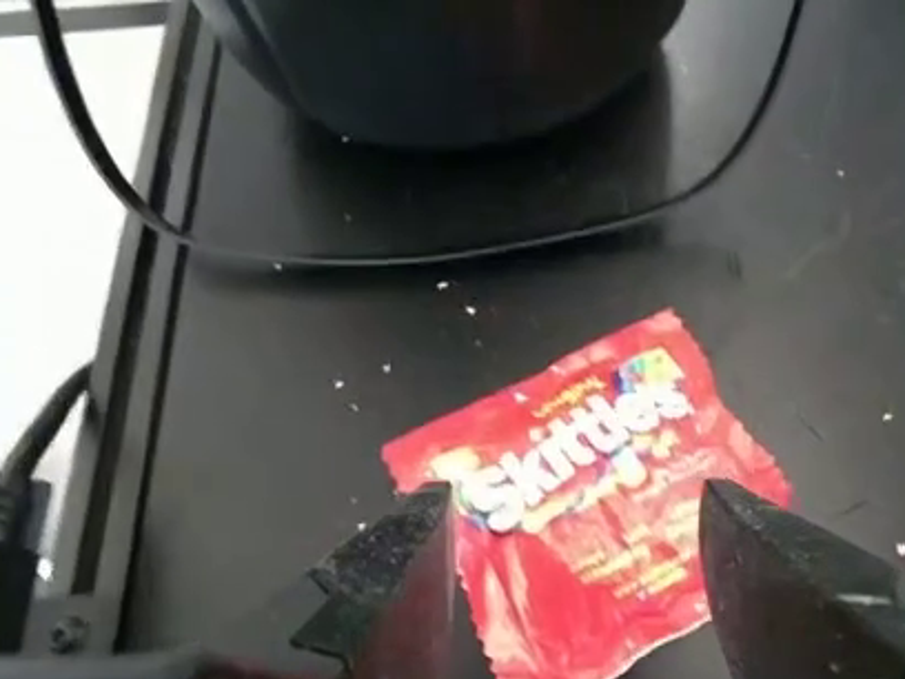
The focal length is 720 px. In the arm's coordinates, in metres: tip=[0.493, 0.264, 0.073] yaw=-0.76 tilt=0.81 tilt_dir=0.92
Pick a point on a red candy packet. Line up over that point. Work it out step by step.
Red candy packet: pixel (580, 500)
Going straight down, the gripper lands at: (587, 591)
Offset right in the picture ≈ -0.002 m
Offset up in the picture ≈ 0.022 m
Picture right, in the arm's axes = (cos(yaw), sin(yaw)) = (cos(-0.76), sin(-0.76)) = (0.725, -0.689)
Picture up, in the arm's axes = (-sin(yaw), cos(yaw)) = (0.689, 0.725)
Move = offset right * picture right + offset up * picture up = -0.002 * (0.725, -0.689) + 0.022 * (0.689, 0.725) = (0.014, 0.017) m
Goal = tip + move = (0.493, 0.264) + (0.014, 0.017) = (0.507, 0.281) m
Length of the move = sqrt(0.014^2 + 0.017^2) = 0.022 m
Lined up before moving (within 0.02 m)? 0.022 >= 0.02, so no
